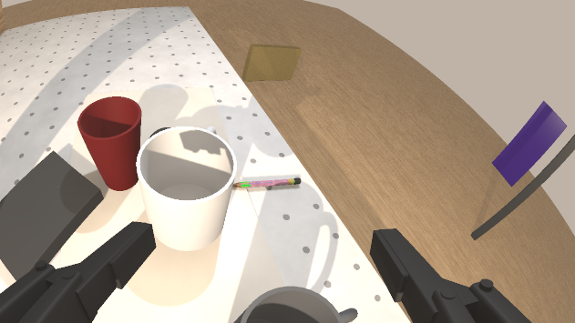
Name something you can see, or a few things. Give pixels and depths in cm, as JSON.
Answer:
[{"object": "pencil", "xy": [267, 183], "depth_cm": 33.6}, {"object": "mug", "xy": [186, 176], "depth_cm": 29.1}, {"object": "box", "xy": [42, 214], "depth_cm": 18.7}, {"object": "cup", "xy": [117, 148], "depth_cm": 21.3}]

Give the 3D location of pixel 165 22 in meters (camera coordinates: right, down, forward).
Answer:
(-0.354, -0.405, 0.630)

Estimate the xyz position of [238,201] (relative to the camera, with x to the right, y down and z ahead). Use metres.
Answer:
(-0.060, 0.049, 0.312)

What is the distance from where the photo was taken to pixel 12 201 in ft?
0.576

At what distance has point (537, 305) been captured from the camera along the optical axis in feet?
3.610

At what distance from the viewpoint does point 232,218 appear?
293 millimetres

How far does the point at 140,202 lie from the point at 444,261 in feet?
4.758

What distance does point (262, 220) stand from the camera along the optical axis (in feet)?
1.008

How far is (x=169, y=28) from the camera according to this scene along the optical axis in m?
0.605

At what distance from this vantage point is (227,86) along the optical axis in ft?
1.570

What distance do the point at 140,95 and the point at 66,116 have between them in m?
0.135

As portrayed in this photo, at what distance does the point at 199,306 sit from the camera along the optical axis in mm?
214

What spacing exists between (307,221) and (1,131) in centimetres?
50.7

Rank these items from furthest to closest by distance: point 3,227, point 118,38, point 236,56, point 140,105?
point 236,56 > point 118,38 > point 140,105 > point 3,227

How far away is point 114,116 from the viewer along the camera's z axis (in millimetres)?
248

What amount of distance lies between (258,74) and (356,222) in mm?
1184

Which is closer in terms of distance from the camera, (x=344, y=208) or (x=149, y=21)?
(x=149, y=21)

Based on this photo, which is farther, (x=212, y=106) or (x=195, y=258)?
(x=212, y=106)
